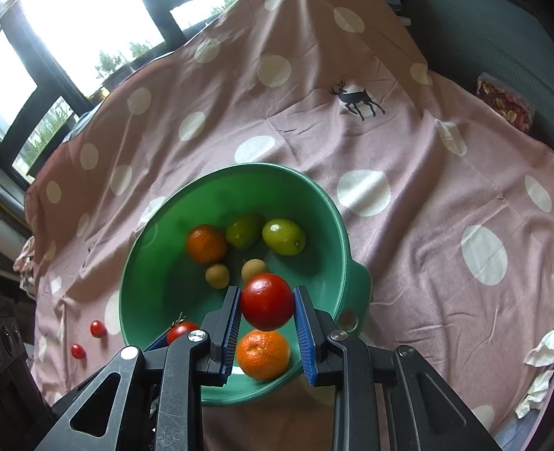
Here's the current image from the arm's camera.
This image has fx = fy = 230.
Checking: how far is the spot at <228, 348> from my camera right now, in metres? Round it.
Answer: Estimated at 0.07 m.
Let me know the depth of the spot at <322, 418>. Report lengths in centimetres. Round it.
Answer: Around 13 cm.
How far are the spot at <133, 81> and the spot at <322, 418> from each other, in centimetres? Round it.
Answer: About 70 cm, straight-line.
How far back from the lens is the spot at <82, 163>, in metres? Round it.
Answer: About 0.43 m from the camera.
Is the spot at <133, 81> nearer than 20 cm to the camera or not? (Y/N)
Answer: N
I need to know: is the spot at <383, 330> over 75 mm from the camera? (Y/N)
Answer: Y
